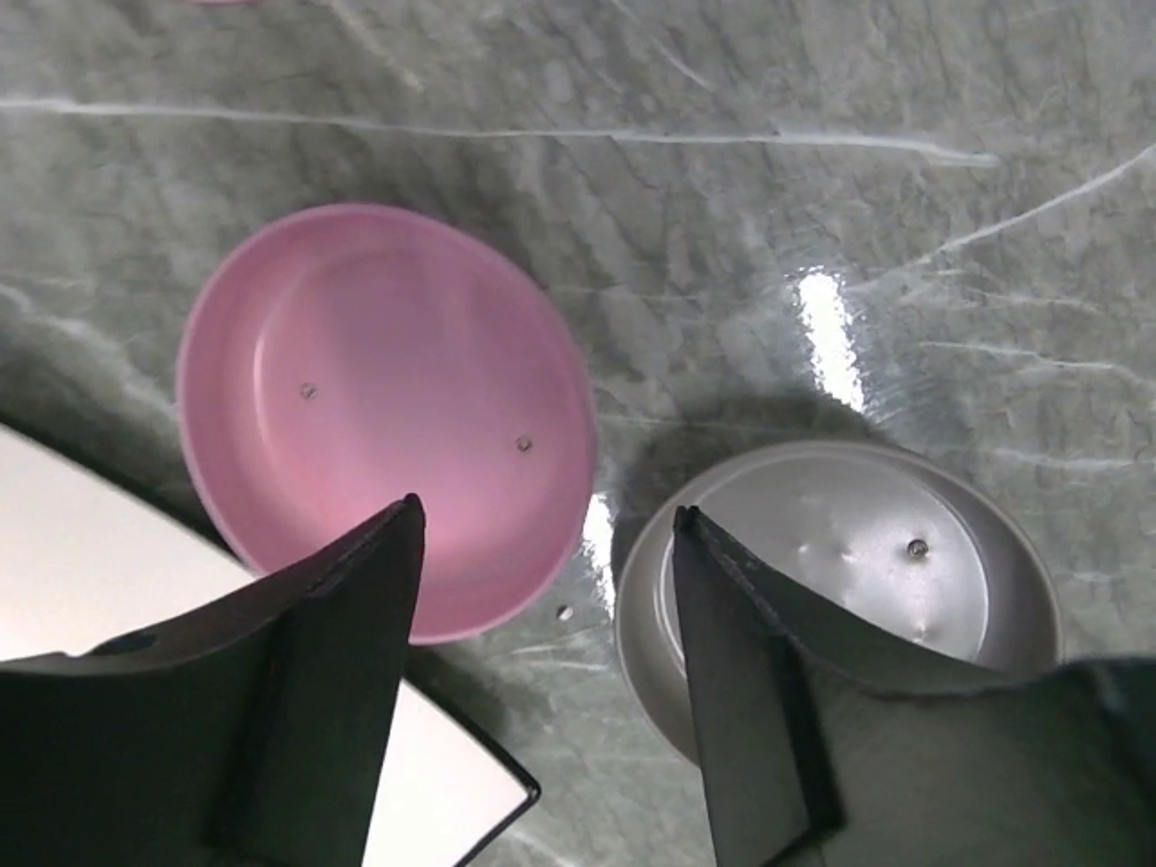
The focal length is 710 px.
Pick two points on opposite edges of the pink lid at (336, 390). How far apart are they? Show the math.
True size ≈ 11.1 cm
Edge pixels: (188, 322), (588, 506)
Size in pixels = sqrt((588 - 188)^2 + (506 - 322)^2) = 440 px
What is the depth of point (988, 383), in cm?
19.9
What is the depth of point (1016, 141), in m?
0.182
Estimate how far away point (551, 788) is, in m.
0.239
